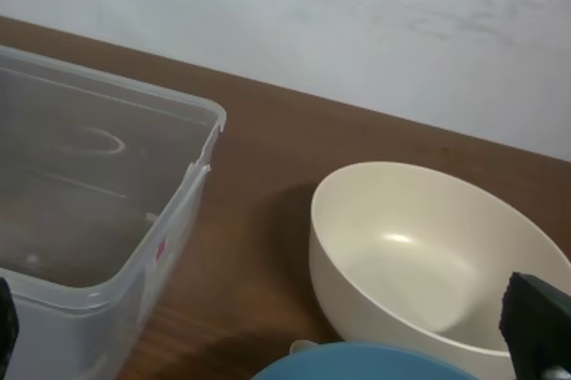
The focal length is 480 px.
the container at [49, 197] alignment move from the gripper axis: left: 6.1in and down: 5.1in
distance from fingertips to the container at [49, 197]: 12.4in
